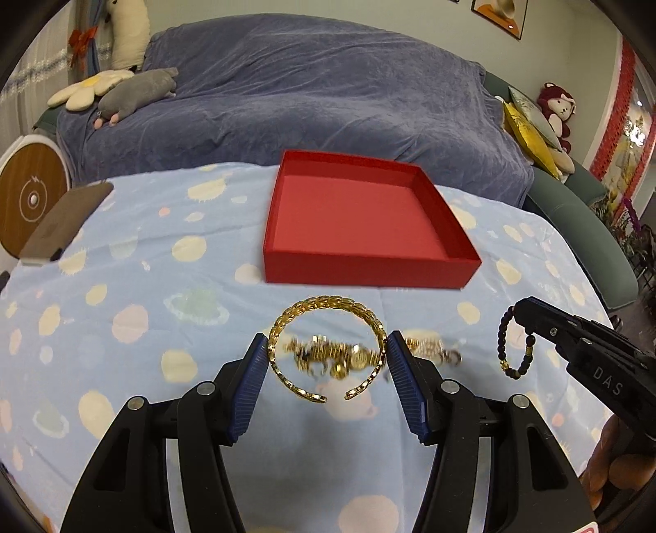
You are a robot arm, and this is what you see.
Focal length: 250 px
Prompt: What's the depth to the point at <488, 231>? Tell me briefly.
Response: Maybe 0.403 m.

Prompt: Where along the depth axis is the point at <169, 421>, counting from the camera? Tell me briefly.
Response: Roughly 0.056 m from the viewpoint.

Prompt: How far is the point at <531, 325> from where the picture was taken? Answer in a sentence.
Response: That's 0.124 m.

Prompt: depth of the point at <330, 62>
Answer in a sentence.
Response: The depth is 0.881 m.

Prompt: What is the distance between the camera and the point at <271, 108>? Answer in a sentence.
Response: The depth is 0.725 m.

